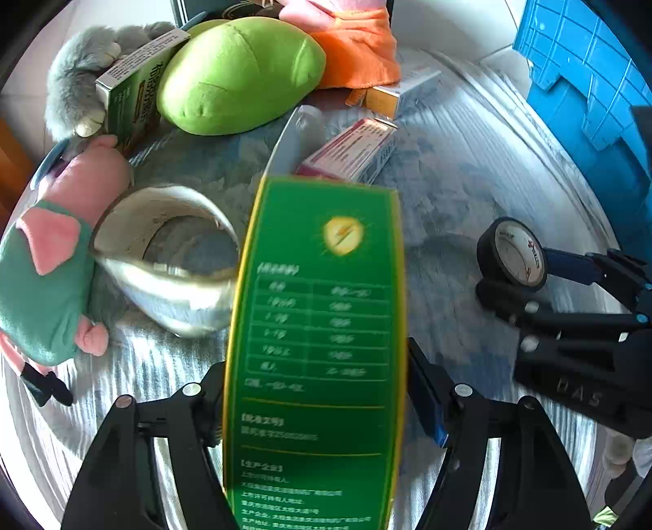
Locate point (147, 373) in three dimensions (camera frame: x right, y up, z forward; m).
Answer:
(-0.101, -0.056, 0.109)

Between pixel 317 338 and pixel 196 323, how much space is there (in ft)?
0.205

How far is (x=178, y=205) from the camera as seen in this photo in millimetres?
132

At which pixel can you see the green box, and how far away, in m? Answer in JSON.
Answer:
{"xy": [318, 326], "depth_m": 0.077}

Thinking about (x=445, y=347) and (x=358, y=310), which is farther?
(x=445, y=347)

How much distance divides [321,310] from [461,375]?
0.091 m

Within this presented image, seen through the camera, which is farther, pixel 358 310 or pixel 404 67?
pixel 404 67

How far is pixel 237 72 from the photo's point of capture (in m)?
0.114

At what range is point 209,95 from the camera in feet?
0.381

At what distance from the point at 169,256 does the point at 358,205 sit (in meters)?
0.121

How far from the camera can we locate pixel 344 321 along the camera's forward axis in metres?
0.078

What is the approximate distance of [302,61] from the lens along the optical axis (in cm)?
13.0

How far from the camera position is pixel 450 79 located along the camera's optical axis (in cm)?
25.5

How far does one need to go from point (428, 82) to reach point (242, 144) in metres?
0.215

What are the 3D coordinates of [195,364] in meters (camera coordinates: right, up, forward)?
(-0.068, -0.046, 0.113)

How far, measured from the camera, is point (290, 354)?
7.4 cm

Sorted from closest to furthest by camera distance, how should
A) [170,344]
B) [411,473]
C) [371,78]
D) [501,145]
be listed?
[411,473], [170,344], [371,78], [501,145]

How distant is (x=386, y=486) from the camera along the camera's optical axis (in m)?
0.058
